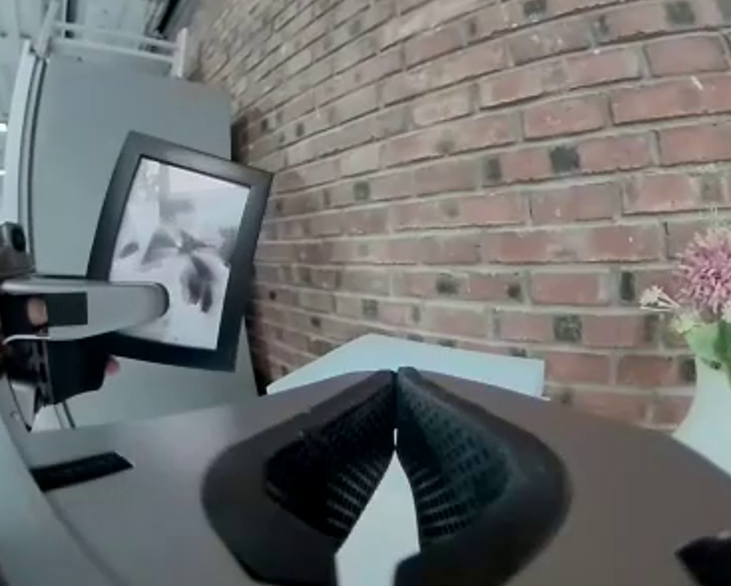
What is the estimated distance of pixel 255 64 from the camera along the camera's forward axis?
2.468 ft

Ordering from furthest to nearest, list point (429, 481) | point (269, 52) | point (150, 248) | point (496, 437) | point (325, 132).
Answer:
point (269, 52)
point (325, 132)
point (150, 248)
point (429, 481)
point (496, 437)

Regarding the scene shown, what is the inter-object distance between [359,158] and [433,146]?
0.17 m

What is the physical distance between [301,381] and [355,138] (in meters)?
0.46

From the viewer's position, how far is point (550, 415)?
0.250 ft

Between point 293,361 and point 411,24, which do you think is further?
point 293,361

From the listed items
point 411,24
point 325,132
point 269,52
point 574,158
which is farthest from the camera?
point 269,52

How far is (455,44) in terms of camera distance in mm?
375

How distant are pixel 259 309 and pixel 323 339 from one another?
1.004 feet

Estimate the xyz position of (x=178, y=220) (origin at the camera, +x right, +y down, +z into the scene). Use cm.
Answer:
(-13.9, -4.8, 20.2)

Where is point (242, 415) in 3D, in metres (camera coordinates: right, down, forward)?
(-0.033, 0.034, 0.080)

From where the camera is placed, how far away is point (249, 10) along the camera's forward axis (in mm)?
739

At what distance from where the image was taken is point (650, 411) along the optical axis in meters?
0.33

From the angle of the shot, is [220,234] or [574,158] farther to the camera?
[574,158]

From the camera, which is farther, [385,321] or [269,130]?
[269,130]

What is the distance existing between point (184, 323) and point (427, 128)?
0.45 m

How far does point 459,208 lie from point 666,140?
1.035ft

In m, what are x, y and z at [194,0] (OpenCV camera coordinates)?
(-1.051, -1.571, 1.103)

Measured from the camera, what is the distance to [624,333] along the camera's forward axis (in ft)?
1.11

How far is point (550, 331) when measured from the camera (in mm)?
407

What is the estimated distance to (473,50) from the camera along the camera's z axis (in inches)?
14.16

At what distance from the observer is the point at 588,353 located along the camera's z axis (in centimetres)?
37.7

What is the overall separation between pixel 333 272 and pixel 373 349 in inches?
8.61
